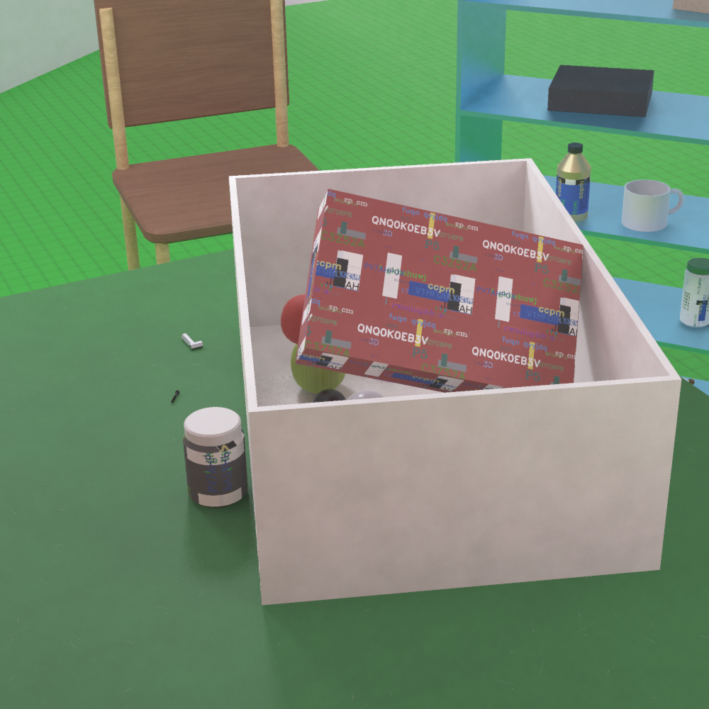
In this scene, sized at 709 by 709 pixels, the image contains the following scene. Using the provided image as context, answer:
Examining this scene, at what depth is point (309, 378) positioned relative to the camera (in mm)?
1592

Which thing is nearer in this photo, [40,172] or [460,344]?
[460,344]

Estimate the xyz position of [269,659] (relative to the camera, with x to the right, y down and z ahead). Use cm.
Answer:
(-7.8, 28.2, 121.0)

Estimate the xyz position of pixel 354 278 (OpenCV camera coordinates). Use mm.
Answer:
(0, -82, 1402)

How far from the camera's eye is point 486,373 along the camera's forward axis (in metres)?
1.403

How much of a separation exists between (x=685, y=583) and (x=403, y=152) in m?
3.197

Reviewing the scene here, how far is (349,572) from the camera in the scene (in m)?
1.272

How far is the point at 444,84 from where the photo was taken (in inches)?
197.98

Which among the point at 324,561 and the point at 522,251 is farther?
the point at 522,251

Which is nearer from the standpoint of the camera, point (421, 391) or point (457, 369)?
point (457, 369)

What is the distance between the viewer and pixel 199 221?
2.679 metres

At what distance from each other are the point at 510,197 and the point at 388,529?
0.647 meters

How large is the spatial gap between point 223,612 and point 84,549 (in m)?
0.186

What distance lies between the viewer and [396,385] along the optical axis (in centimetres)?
164.6

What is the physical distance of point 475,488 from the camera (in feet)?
4.073

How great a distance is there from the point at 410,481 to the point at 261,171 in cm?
179.9

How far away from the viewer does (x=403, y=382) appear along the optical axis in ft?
4.691
